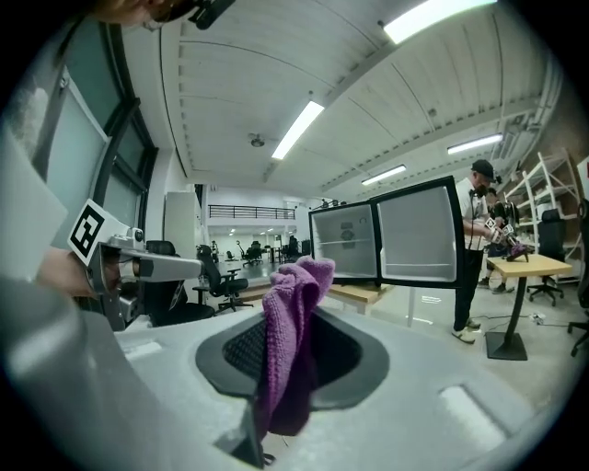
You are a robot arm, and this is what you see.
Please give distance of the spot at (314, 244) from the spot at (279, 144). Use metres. In the real scene, the spot at (314, 244) and the spot at (279, 144) are separated by 1.691 metres, point to point.
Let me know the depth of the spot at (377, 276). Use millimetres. The spot at (377, 276) has a depth from the camera of 662 millimetres.
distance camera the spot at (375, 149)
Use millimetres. The estimated depth of the spot at (375, 149) from the camera is 2373 millimetres.
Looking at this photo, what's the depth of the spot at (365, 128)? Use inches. In this image, the depth of the spot at (365, 128) is roughly 72.1 inches.
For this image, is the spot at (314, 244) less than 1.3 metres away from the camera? Yes
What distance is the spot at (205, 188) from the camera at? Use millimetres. The distance from the camera to the spot at (205, 188) is 3809 millimetres.
